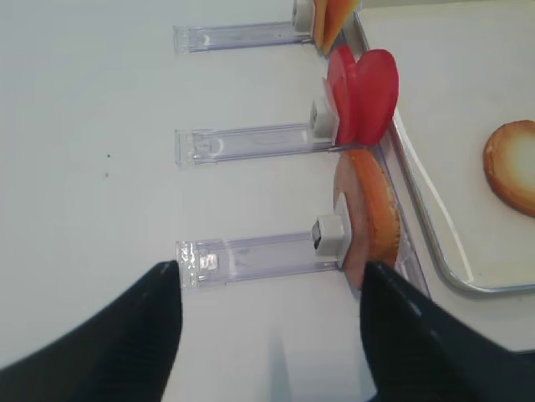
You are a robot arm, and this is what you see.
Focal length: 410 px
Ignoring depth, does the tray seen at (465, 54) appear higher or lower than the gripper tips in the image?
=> Higher.
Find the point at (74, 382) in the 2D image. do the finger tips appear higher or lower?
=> Higher.
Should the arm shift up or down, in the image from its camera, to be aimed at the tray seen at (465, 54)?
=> Up.
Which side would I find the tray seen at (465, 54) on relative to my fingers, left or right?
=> Right.
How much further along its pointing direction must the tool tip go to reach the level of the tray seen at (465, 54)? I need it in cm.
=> 36.3cm.
